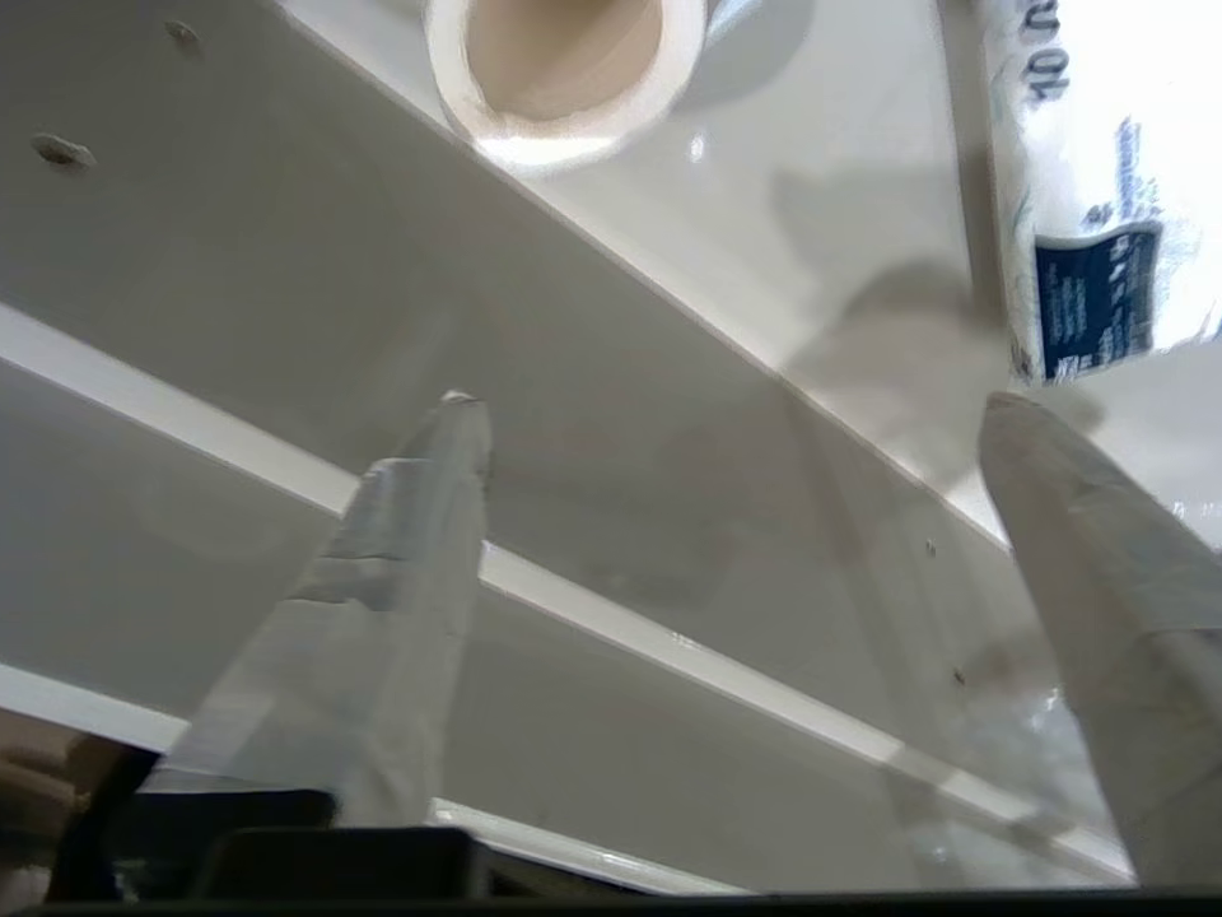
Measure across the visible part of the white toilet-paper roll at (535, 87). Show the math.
True size ≈ 5.2 cm
Edge pixels: (437, 87), (685, 87)
Size in the image = 685 - 437 = 248 px
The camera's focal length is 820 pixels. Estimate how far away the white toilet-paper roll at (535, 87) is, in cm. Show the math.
Distance = focal length * true size / size in the image = 820 * 5.2 / 248 = 17.2 cm
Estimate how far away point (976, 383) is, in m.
0.358
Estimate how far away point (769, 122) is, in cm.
27.8
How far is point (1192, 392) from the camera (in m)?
0.365
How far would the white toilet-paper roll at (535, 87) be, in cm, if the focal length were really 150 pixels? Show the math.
Distance = focal length * true size / size in the image = 150 * 5.2 / 248 = 3.1 cm
